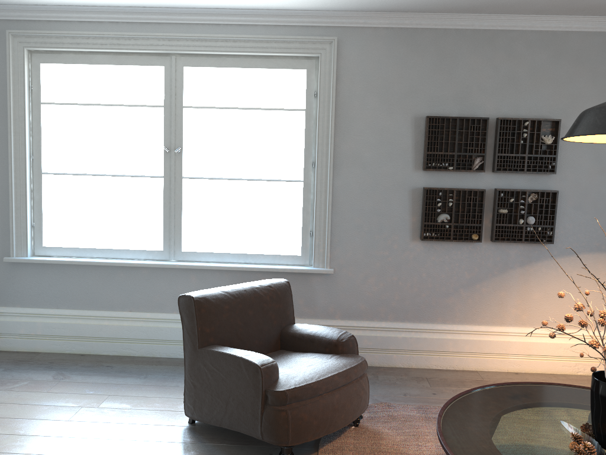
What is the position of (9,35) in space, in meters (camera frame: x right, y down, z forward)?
(-2.29, -1.47, 4.09)

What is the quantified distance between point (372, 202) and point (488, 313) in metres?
1.28

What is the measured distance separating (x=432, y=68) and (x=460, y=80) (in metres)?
0.24

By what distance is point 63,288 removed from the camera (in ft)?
14.1

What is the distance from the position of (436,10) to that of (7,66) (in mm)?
3317

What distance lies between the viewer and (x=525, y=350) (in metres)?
4.15

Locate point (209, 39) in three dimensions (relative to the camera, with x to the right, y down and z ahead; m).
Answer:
(-0.72, -1.42, 4.04)

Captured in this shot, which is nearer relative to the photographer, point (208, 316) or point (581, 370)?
point (208, 316)

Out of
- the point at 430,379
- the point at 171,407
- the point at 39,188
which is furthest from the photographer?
the point at 39,188

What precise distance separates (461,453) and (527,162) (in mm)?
2726

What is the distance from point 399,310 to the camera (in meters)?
4.20

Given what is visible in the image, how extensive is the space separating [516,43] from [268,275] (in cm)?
262

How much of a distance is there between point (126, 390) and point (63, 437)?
0.67 meters

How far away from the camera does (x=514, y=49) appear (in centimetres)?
399

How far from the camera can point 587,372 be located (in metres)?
4.15

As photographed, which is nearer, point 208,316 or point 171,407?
point 208,316

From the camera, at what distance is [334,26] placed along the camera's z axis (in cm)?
403

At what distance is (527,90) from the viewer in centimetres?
401

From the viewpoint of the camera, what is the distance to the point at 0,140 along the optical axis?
4.20m

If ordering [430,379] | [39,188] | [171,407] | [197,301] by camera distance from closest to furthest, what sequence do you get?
[197,301]
[171,407]
[430,379]
[39,188]

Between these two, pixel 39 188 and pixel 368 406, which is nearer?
pixel 368 406

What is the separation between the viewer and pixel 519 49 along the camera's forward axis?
157 inches

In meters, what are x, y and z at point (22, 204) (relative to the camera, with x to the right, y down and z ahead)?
(-2.25, -0.16, 4.22)
